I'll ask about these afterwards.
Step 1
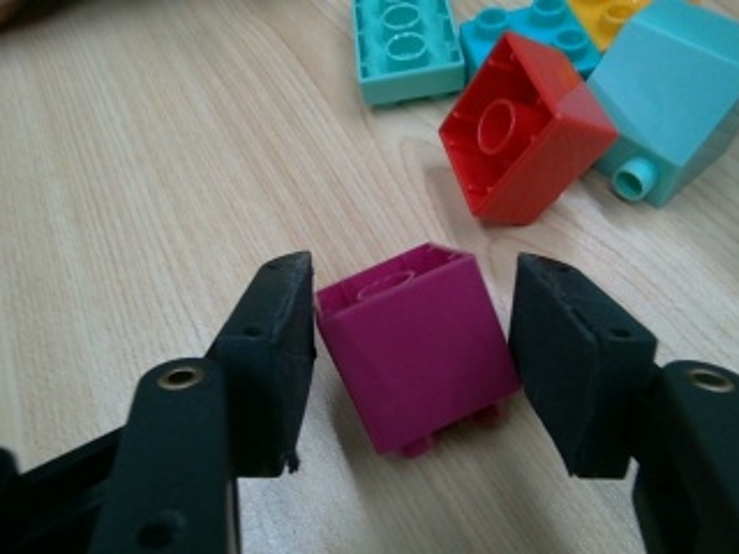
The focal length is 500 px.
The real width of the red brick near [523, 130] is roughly 37 mm.
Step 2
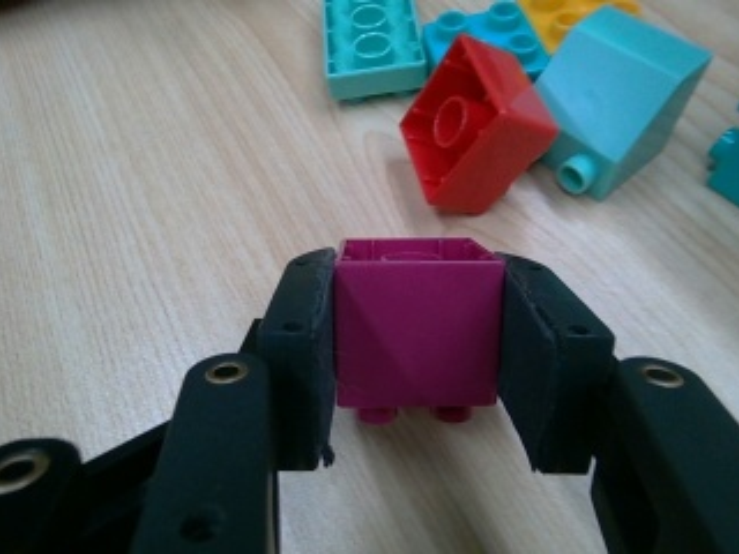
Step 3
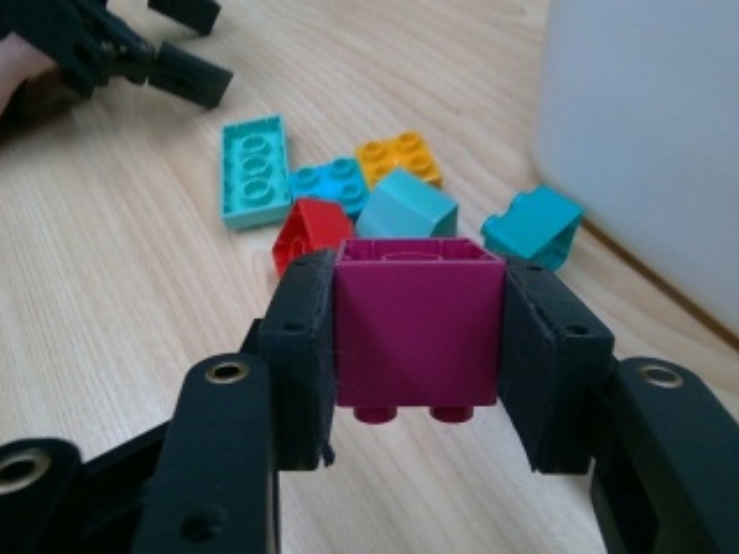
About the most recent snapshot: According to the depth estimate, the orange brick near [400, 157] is 220 mm from the camera.
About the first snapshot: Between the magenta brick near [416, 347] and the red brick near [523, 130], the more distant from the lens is the red brick.
